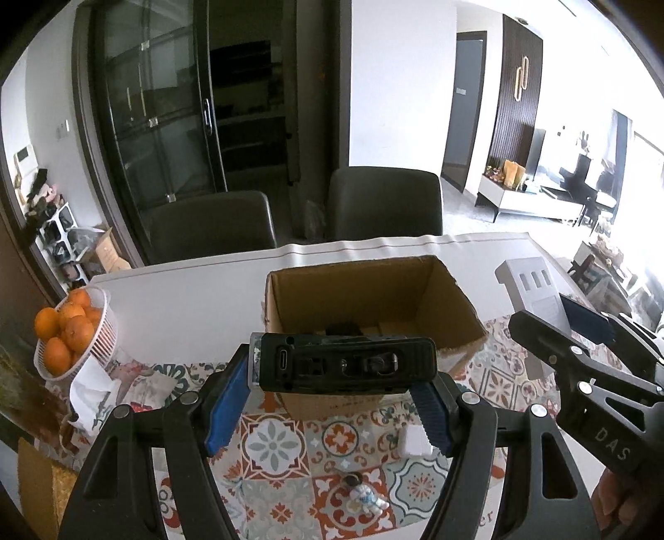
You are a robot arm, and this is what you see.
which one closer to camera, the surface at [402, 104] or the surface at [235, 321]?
That would be the surface at [235, 321].
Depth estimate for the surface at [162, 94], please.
That's 883 millimetres.
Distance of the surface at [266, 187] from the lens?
Looks like 2612 millimetres.
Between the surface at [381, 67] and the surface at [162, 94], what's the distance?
1182 millimetres or so.
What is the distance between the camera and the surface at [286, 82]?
1130 millimetres or so.
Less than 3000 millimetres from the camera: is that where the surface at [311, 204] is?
Yes
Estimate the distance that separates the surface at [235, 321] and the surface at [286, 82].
1403 millimetres or so.
